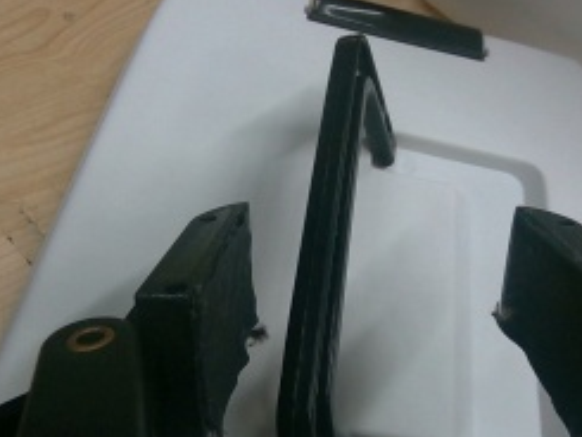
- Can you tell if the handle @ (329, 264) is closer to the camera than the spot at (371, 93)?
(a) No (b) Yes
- (b)
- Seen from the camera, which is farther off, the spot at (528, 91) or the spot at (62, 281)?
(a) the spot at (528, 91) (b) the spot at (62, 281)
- (a)
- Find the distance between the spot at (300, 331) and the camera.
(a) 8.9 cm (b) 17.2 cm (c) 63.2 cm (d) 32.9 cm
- (a)
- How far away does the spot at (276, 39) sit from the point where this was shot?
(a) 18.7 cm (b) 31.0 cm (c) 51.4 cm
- (a)
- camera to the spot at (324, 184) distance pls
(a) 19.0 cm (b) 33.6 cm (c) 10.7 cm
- (c)
